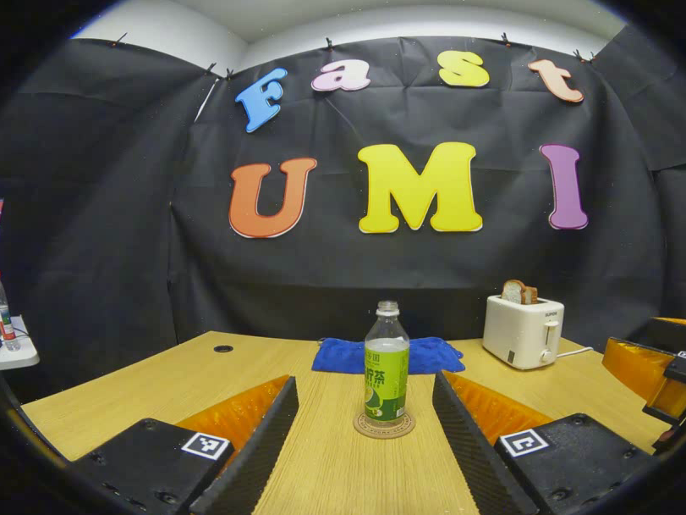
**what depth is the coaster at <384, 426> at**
29 cm

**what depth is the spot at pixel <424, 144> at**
69 cm

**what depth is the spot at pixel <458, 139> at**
67 cm

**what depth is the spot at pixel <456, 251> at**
65 cm

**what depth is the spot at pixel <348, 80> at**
78 cm

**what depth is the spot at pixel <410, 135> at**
70 cm

